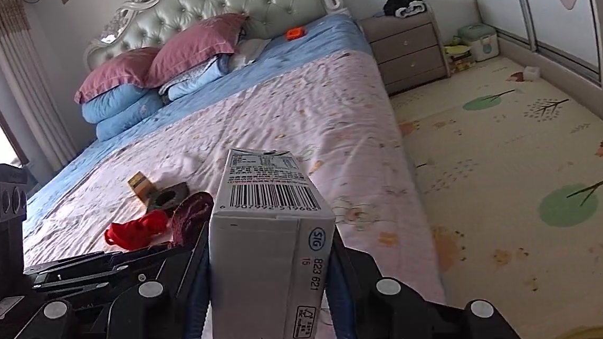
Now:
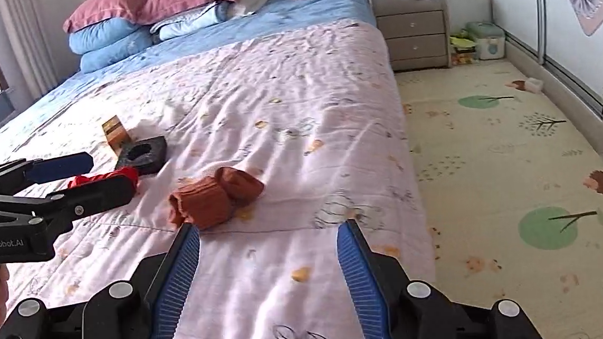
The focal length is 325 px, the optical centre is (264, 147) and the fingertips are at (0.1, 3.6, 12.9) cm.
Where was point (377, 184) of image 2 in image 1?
[373, 186]
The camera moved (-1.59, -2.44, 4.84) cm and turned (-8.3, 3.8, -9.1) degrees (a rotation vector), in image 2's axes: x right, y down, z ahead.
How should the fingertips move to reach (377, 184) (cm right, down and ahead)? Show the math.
In image 1: (373, 186)
Lens distortion: small
Without the rotation = (373, 186) rotated by (8.3, -3.8, 9.1) degrees = (345, 153)
Parallax in x = 345 − 377 = -32 px
Pixels from centre = 345 − 264 = 81 px
Depth = (focal length × move right − pixels from centre × move ahead) / parallax = (325 × (-1.59) − 81 × 4.84) / (-32) = (-516.75 − 392.04) / (-32) = -908.79 / (-32) = 28.4 cm
Right of the camera ≈ 10.4 cm
Down from the camera ≈ 3.4 cm
From the fingertips = (right, down, depth) − fingertips = (10.4, 3.4, 28.4) − (0.1, 3.6, 12.9) = (10.3, -0.2, 15.5) cm
Is that point where the fingertips would close? no
